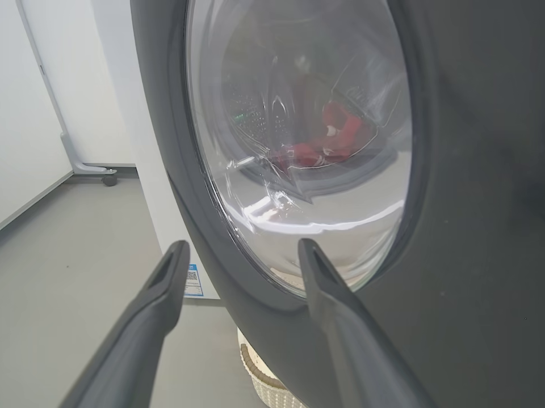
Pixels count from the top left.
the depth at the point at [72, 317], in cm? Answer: Approximately 55.6 centimetres.
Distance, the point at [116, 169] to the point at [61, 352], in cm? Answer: Approximately 72.9 centimetres.
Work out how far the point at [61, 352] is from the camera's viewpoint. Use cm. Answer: Approximately 48.6 centimetres.
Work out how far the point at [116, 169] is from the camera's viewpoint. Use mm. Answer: Approximately 1037 millimetres.
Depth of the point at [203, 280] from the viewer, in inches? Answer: Approximately 22.3 inches.
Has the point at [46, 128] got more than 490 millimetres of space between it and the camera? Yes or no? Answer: Yes.
